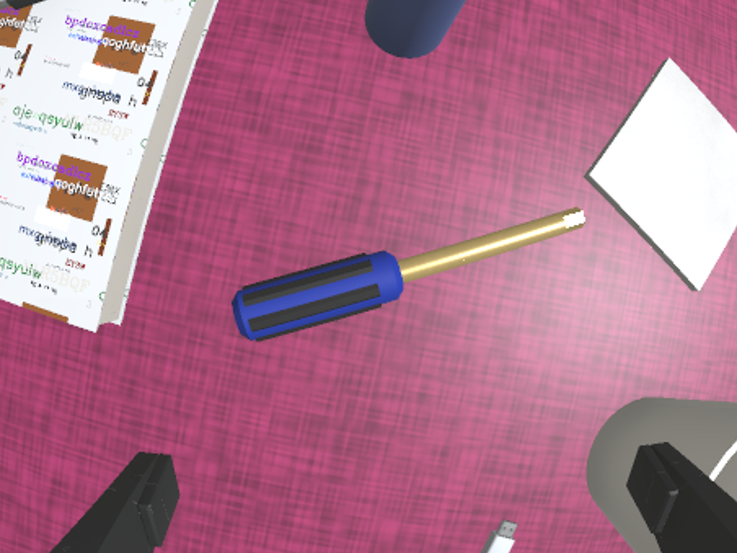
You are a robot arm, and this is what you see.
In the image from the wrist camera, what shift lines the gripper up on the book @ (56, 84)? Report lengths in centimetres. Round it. 13 cm to the left and 7 cm up
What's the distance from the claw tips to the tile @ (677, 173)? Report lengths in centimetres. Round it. 21 cm
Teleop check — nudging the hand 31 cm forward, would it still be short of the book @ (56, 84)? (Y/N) N
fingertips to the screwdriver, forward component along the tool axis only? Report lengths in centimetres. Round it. 12 cm
